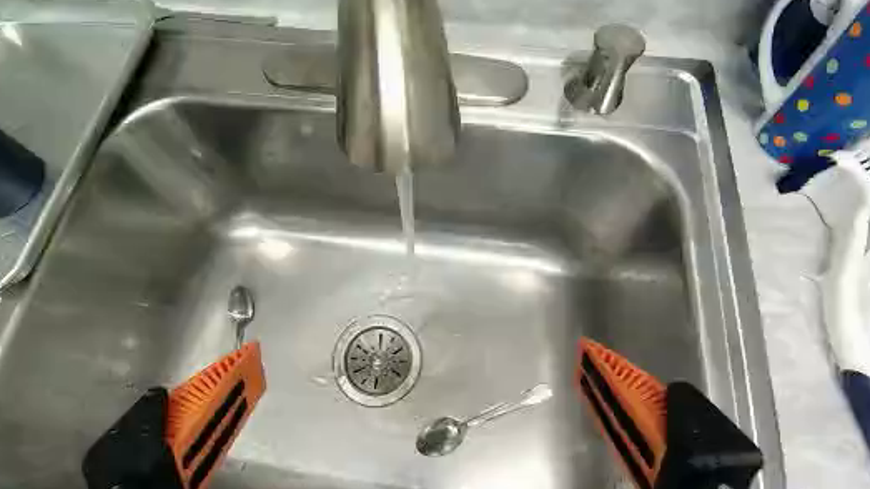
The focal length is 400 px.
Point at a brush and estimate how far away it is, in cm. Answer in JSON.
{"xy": [859, 326], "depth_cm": 27.8}
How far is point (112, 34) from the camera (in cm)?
42.3
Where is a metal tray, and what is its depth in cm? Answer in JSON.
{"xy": [54, 29], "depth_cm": 43.5}
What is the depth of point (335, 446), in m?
0.47
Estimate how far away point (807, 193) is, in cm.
33.3
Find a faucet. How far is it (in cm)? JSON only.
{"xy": [396, 44], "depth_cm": 14.6}
